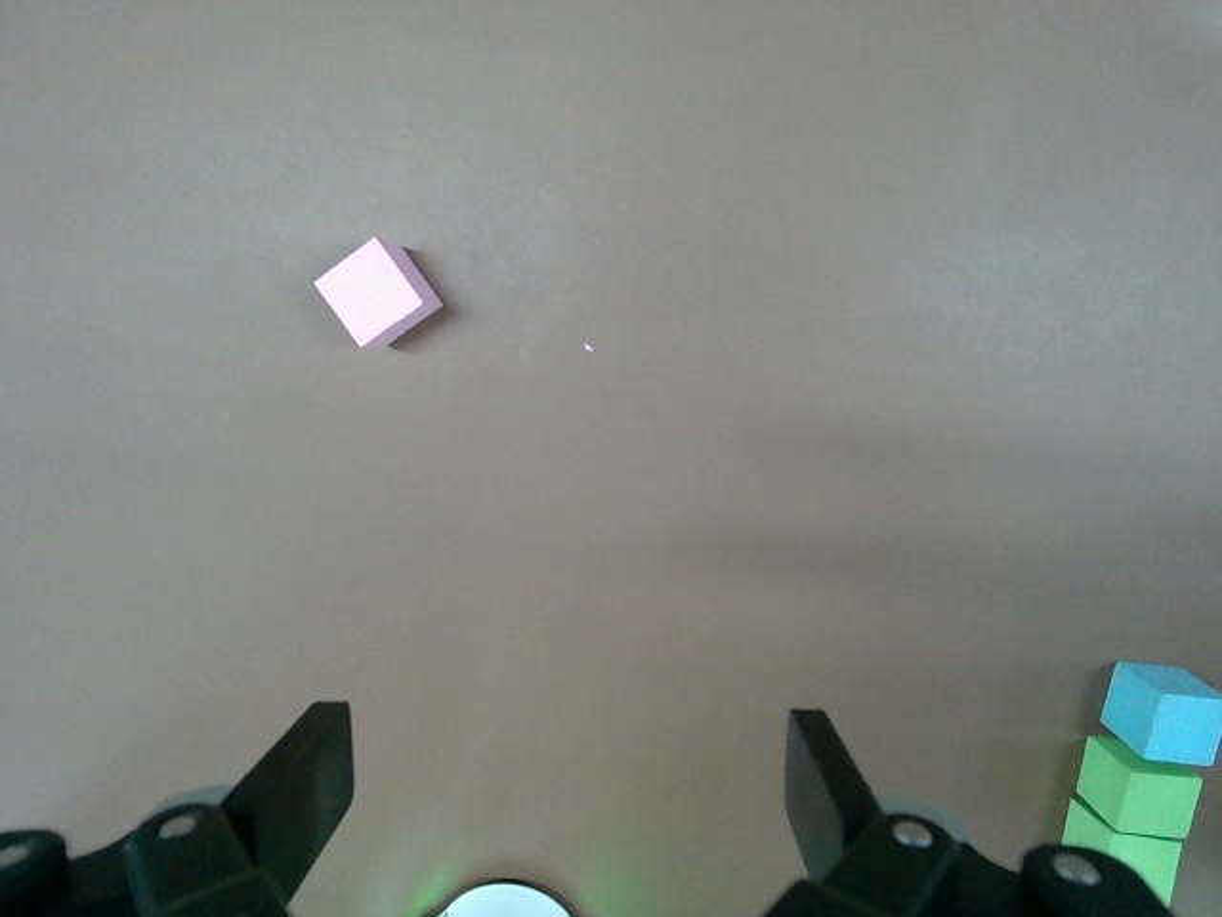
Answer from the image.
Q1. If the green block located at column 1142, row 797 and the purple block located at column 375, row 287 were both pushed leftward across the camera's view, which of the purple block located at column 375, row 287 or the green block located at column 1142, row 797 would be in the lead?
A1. the purple block

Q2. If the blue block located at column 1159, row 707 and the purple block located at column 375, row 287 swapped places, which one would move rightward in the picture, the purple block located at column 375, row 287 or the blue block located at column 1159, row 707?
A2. the purple block

